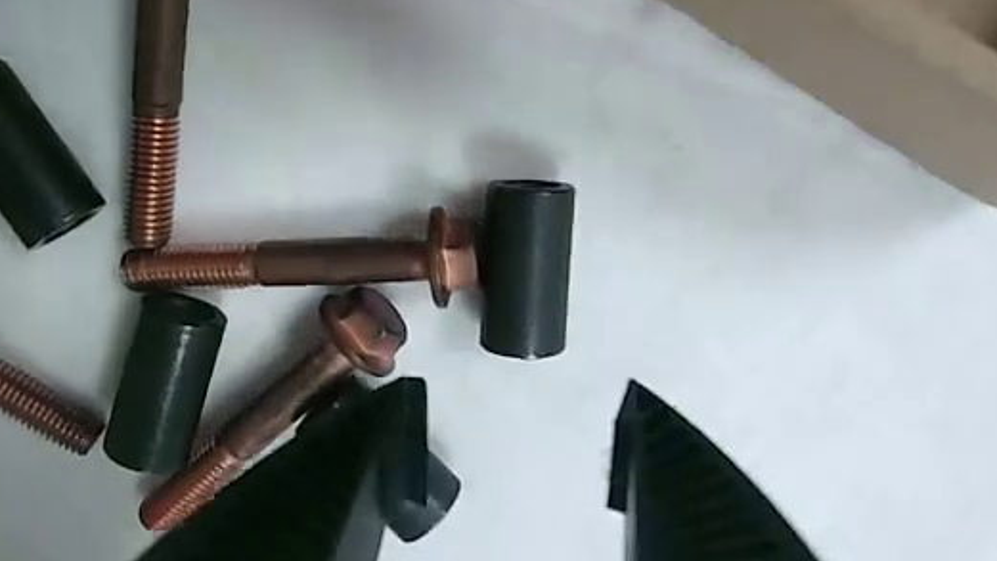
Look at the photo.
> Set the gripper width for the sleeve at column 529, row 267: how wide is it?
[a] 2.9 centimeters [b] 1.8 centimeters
b
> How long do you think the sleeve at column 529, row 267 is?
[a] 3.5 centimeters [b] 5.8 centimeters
a
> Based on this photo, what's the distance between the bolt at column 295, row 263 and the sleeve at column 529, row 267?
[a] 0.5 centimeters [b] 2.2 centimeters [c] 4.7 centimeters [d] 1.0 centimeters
c
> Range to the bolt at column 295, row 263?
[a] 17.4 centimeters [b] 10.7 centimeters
a
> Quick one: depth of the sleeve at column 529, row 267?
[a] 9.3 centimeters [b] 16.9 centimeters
b
